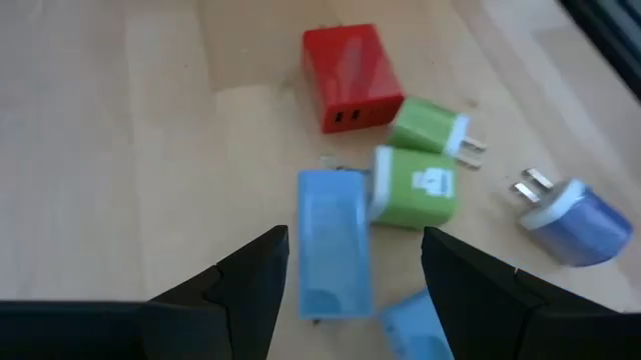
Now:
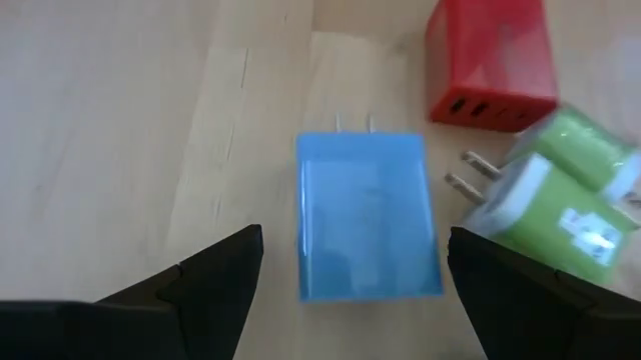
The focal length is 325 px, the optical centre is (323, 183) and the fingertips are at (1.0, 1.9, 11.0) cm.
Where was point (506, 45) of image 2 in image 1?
[357, 65]
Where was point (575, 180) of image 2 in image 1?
[416, 150]
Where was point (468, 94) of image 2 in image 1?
[342, 108]
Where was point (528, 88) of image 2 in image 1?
[381, 91]
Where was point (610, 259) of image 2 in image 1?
[451, 191]
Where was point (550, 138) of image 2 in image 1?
[404, 123]
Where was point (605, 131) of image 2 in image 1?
[436, 106]
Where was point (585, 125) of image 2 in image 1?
[422, 106]
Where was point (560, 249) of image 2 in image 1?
[420, 199]
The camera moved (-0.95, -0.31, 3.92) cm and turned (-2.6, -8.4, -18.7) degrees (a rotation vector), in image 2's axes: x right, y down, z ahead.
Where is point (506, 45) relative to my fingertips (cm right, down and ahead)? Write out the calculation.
In image 1: (357, 65)
Lens distortion: small
Corrected for the turn = (357, 65) rotated by (2.6, 8.4, 18.7) degrees = (447, 70)
Disparity in x = 447 - 506 = -59 px
Pixels from centre = 447 - 323 = 124 px
Depth = (focal length · move right - pixels from centre · move ahead) / disparity = (325 · (-0.95) - 124 · 3.92) / (-59) = (-308.75 - 486.08) / (-59) = -794.83 / (-59) = 13.5 cm
Right of the camera = (x - centre x) · depth / focal length = (506 - 323) · 13.5 / 325 = 7.6 cm
Down from the camera = (y - centre y) · depth / focal length = (45 - 183) · 13.5 / 325 = -5.7 cm
From the fingertips = (right, down, depth) - fingertips = (7.6, -5.7, 13.5) - (1.0, 1.9, 11.0) = (6.6, -7.6, 2.5) cm
Is that point where the fingertips would close? no
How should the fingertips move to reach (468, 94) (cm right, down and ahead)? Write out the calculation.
In image 1: (342, 108)
Lens distortion: small
Corrected for the turn = (342, 108) rotated by (2.6, 8.4, 18.7) degrees = (417, 109)
Disparity in x = 417 - 468 = -51 px
Pixels from centre = 417 - 323 = 94 px
Depth = (focal length · move right - pixels from centre · move ahead) / disparity = (325 · (-0.95) - 94 · 3.92) / (-51) = (-308.75 - 368.48) / (-51) = -677.23 / (-51) = 13.3 cm
Right of the camera = (x - centre x) · depth / focal length = (468 - 323) · 13.3 / 325 = 5.9 cm
Down from the camera = (y - centre y) · depth / focal length = (94 - 183) · 13.3 / 325 = -3.6 cm
From the fingertips = (right, down, depth) - fingertips = (5.9, -3.6, 13.3) - (1.0, 1.9, 11.0) = (4.9, -5.5, 2.3) cm
Is that point where the fingertips would close? no
